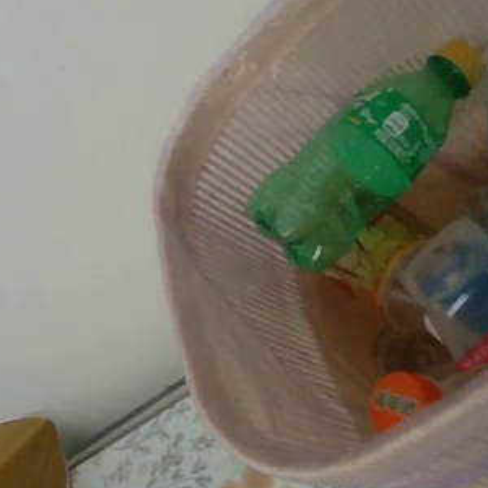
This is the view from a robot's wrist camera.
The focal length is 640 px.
In this photo, the way the beige-pink bin located at [238, 293] must go, left or right, to reach the green bottle is right.
Considering only the image's vertical axis, the way the beige-pink bin located at [238, 293] lies from the green bottle is down.
